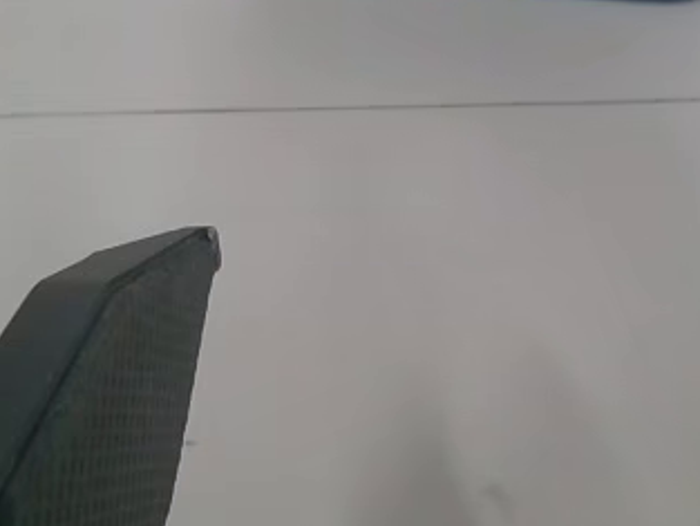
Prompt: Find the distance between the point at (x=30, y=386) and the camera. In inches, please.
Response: Around 2.7 inches.

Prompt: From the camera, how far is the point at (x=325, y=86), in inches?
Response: Around 10.4 inches.

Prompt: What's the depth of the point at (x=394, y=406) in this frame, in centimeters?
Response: Around 17.9 centimeters.

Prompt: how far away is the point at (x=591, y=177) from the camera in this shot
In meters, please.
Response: Around 0.233 meters.

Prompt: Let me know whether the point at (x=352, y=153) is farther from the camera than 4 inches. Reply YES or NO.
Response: YES.

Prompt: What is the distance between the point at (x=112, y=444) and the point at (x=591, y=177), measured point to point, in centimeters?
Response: Around 18.3 centimeters.

